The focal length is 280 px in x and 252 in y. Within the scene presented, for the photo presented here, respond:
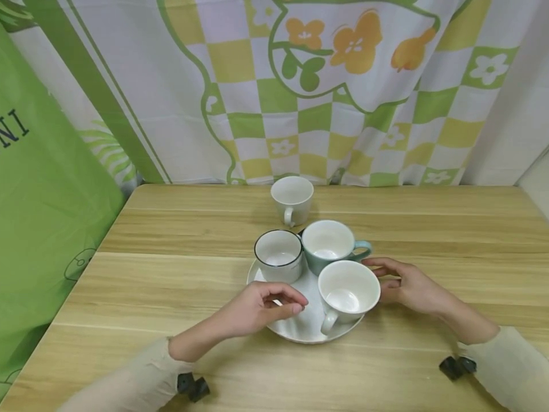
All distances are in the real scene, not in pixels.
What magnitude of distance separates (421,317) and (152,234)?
0.601 metres

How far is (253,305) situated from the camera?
0.388 m

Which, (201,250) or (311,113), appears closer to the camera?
(311,113)

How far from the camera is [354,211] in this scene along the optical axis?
0.666 m

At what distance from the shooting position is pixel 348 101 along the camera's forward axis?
1.728 feet

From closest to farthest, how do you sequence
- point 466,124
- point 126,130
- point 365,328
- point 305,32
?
point 305,32, point 365,328, point 466,124, point 126,130

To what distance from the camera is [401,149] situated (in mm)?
601

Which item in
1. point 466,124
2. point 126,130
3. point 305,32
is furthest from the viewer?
point 126,130

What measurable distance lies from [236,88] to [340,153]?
27.8cm

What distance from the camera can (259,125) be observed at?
0.582m

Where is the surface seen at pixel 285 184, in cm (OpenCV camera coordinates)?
(2.4, -5.2, 61.4)

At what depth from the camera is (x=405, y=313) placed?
49.0cm

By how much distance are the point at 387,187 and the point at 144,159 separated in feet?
2.082

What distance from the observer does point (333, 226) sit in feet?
1.595

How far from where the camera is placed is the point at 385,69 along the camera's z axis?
0.463 m

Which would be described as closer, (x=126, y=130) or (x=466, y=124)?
(x=466, y=124)

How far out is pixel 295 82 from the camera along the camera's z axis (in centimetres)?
49.6

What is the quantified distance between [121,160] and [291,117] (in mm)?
498

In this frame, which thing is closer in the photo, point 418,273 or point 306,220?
point 418,273

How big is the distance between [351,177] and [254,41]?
0.395 m

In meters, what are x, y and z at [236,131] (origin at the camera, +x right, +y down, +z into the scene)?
(-0.083, -0.180, 0.604)

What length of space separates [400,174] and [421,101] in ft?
0.683

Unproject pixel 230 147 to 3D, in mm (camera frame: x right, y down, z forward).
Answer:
(-102, -150, 640)
